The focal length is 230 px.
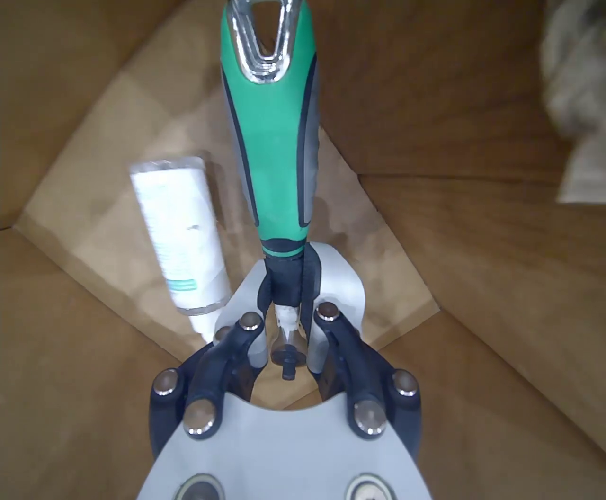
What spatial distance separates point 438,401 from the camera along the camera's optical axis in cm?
15.9

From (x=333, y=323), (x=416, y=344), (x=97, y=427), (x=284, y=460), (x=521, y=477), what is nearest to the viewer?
(x=284, y=460)

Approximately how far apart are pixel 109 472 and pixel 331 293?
172mm

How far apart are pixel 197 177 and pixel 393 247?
15.1 centimetres

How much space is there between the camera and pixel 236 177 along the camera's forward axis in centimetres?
15.7

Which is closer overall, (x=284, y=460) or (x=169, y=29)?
(x=284, y=460)

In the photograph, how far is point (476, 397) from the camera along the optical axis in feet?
0.48

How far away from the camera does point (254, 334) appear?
0.270 ft

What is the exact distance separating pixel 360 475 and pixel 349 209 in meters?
0.15

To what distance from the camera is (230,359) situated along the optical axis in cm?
7.3

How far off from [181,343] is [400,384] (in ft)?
0.63

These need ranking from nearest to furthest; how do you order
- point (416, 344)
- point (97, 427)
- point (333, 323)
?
point (333, 323), point (97, 427), point (416, 344)

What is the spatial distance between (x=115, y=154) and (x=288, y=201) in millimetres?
142

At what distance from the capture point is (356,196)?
168mm

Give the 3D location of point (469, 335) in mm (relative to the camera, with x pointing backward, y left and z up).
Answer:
(-178, -137, -64)

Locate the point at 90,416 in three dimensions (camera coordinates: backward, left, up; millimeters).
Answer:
(-136, 131, -101)

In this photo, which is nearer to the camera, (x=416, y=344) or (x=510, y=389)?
(x=510, y=389)

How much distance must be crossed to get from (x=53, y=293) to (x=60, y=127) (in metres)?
0.12

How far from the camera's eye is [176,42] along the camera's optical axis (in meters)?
0.12

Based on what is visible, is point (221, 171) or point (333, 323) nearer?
point (333, 323)

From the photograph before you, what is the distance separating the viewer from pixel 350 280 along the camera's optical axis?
99 millimetres

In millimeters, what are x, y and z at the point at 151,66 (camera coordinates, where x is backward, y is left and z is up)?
(-128, 89, 114)

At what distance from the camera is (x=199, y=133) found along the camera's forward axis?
14.5 cm
